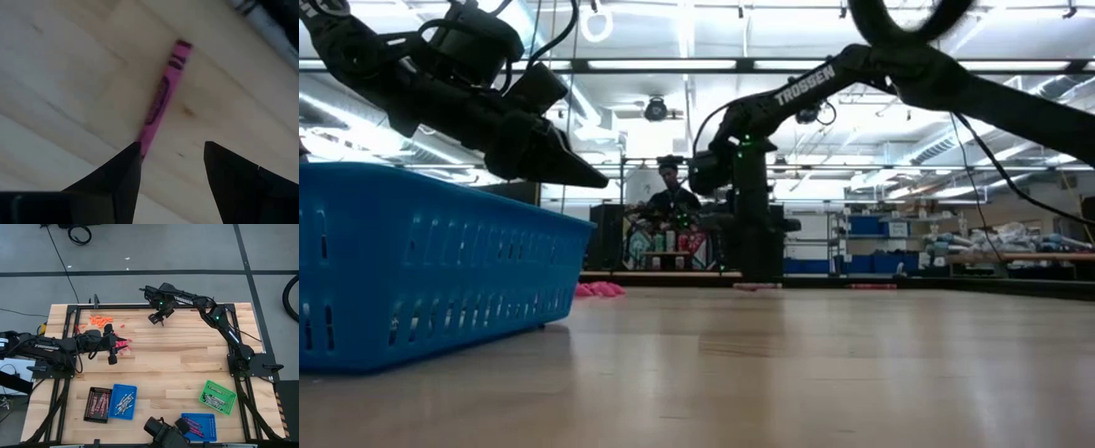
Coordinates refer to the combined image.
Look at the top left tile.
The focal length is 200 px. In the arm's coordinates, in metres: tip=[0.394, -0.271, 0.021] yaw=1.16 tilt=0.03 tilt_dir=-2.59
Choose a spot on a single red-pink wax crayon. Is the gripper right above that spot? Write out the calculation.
Single red-pink wax crayon: pixel (162, 99)
Spot straight below the gripper: (173, 130)
Error right in the picture: about -0.007 m
Error up in the picture: about 0.022 m
Picture right, in the arm's axes = (cos(yaw), sin(yaw)) = (cos(1.16), sin(1.16)) = (0.399, 0.917)
Picture up, in the arm's axes = (-sin(yaw), cos(yaw)) = (-0.917, 0.399)
Move = error right * picture right + error up * picture up = -0.007 * (0.399, 0.917) + 0.022 * (-0.917, 0.399) = (-0.023, 0.002) m
New position = tip + move = (0.394, -0.271) + (-0.023, 0.002) = (0.371, -0.269) m
Distance to move = sqrt((-0.023)^2 + 0.002^2) = 0.023 m
Lined up (within 0.02 m)? 0.023 >= 0.02, so no
